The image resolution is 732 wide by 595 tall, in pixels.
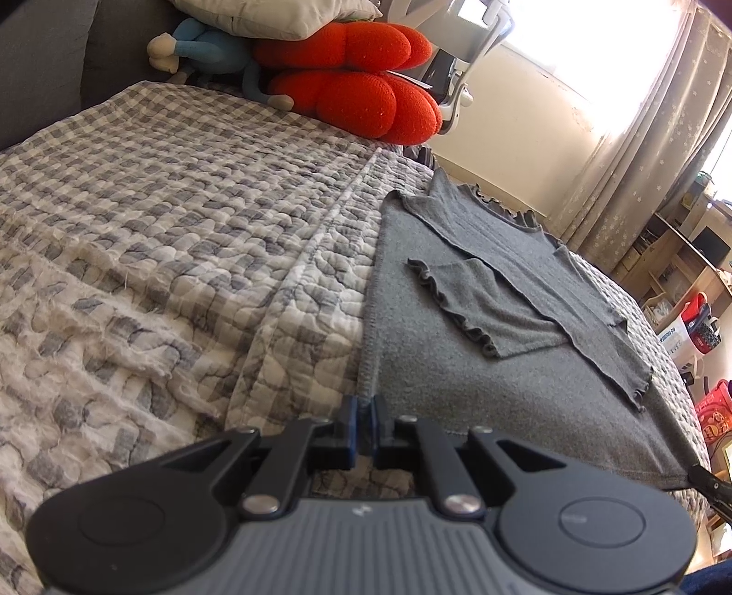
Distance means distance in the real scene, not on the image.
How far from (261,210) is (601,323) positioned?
385 mm

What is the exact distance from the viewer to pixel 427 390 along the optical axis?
17.3 centimetres

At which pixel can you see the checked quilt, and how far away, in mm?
(159, 237), 209 mm

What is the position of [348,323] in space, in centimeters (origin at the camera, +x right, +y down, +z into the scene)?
(-1.0, 1.4, 18.7)

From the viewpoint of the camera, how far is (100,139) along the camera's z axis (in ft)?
0.991

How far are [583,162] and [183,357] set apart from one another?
2670 mm

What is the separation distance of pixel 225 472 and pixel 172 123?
0.482 meters

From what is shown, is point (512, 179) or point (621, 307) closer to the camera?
point (621, 307)

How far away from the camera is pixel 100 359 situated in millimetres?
134

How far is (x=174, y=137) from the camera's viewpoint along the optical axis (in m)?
0.356

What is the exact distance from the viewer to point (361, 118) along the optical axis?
20.92 inches

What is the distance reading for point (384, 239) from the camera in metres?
0.275

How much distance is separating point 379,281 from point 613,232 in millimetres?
2518

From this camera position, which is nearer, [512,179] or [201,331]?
[201,331]

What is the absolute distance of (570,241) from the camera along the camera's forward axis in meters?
2.122

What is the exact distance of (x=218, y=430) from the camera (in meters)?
0.158

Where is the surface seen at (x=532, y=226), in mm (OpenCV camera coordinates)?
(275, -121, 517)

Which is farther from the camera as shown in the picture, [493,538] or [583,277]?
[583,277]
